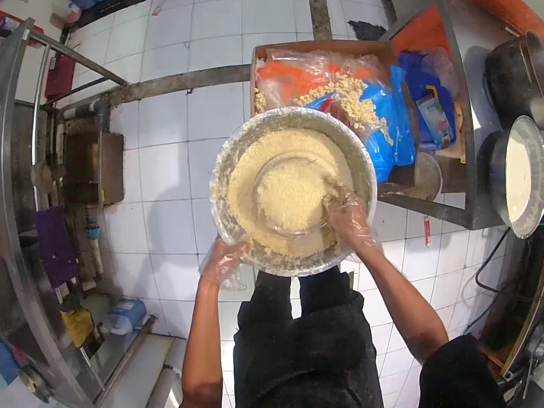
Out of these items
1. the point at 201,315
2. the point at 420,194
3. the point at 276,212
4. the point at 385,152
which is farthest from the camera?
the point at 420,194

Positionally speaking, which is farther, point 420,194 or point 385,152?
point 420,194

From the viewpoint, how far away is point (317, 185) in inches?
18.92

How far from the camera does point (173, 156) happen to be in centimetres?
123.8

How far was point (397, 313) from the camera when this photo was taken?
35.9cm

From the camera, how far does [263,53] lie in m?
0.603

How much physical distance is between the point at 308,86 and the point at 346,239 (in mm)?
418

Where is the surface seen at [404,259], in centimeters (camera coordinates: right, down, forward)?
(82.4, 34.4, 134.5)

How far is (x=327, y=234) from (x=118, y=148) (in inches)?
49.03

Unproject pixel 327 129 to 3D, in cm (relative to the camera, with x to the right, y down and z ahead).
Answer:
(11.8, -15.8, 50.0)

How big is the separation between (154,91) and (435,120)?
4.737 feet

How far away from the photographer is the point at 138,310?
1.201 meters

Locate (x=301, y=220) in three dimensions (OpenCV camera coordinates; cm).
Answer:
(6.0, 3.3, 49.9)

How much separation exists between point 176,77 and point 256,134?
1.017m

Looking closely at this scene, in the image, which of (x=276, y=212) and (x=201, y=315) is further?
(x=276, y=212)

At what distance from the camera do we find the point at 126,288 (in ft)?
4.106

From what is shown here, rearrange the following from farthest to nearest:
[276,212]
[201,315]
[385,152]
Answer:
1. [385,152]
2. [276,212]
3. [201,315]

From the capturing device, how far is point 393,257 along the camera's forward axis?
4.468ft

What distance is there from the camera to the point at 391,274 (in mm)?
372

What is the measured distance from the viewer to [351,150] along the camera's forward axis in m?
0.521

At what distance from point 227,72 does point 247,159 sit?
3.062 feet

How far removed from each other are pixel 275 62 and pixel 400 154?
0.440 metres
